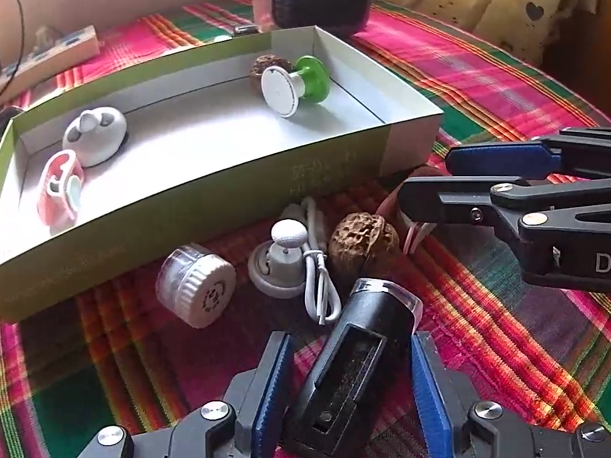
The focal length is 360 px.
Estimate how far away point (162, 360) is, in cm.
11.7
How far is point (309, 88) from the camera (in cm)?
20.8
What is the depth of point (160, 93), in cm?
21.0
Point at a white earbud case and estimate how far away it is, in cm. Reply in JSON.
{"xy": [94, 135], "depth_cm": 16.5}
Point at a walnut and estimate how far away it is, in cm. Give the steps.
Position in the image: (363, 240)
Edges: (329, 265), (397, 232)
Span in pixels = √((397 - 329)² + (265 - 232)²) = 76 px
Real span ≈ 3.0 cm
Depth = focal length · real span / span in pixels = 360 · 3.0 / 76 = 14.2 cm
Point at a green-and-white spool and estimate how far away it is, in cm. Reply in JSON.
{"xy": [294, 86], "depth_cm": 19.4}
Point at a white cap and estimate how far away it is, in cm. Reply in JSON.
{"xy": [196, 285], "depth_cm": 10.9}
